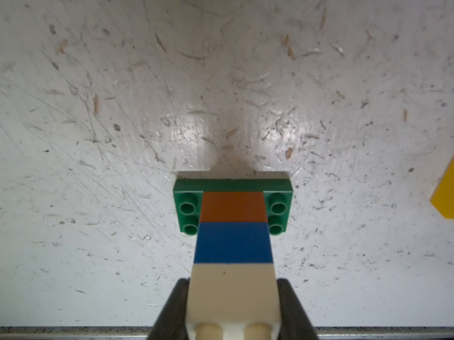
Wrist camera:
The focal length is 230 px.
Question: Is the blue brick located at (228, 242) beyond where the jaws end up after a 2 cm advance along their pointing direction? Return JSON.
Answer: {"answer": false}

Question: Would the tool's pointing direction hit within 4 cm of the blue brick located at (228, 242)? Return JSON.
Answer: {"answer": true}

